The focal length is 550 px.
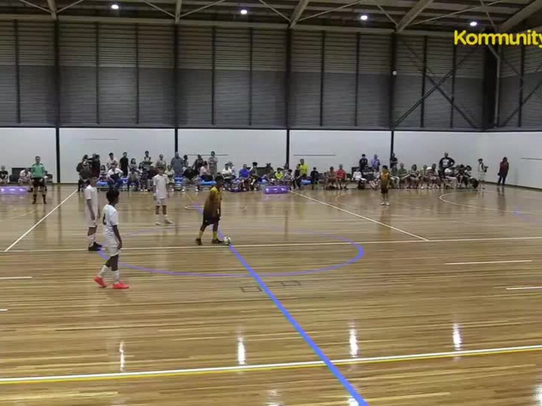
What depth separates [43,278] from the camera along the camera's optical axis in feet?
28.4

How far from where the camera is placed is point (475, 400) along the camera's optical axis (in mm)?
4901

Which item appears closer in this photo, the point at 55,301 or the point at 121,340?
the point at 121,340

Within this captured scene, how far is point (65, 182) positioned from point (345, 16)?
16344mm

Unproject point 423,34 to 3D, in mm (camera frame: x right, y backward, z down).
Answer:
(8008, -29625, -8903)

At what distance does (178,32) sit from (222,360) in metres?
23.9

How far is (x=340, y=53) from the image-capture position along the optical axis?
2892cm

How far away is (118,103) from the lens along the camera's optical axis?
2695 centimetres

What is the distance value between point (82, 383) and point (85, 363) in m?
0.48

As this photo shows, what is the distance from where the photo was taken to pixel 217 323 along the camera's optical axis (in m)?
6.72

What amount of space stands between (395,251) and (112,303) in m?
6.34

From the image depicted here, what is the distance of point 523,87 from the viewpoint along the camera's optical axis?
94.6 feet

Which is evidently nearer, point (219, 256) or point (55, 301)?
point (55, 301)

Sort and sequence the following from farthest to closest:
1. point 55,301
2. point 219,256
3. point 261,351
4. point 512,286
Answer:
1. point 219,256
2. point 512,286
3. point 55,301
4. point 261,351

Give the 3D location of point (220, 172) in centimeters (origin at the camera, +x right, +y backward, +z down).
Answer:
(-249, -2689, -151)

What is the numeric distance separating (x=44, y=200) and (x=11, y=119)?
30.6 feet

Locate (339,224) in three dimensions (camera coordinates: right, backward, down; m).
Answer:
(1.84, -15.12, 0.59)

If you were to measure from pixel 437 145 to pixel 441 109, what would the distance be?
6.69 feet

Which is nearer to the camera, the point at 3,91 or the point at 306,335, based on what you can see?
the point at 306,335

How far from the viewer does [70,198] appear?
20.8m

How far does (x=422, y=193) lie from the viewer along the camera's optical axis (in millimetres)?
24965

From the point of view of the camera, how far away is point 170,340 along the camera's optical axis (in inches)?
240

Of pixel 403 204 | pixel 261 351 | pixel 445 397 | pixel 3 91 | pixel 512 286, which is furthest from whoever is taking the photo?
pixel 3 91
